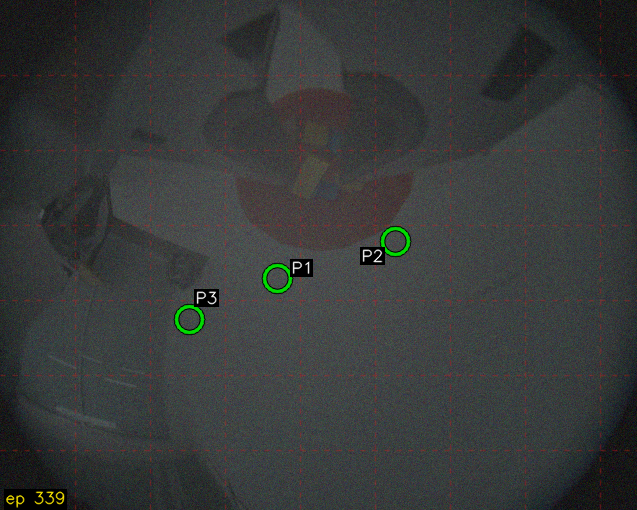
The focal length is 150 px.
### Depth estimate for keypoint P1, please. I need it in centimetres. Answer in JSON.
{"answer_cm": 51.6}

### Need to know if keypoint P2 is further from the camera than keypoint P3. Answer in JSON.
{"answer": false}

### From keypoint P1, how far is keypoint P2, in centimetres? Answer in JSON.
{"answer_cm": 39.3}

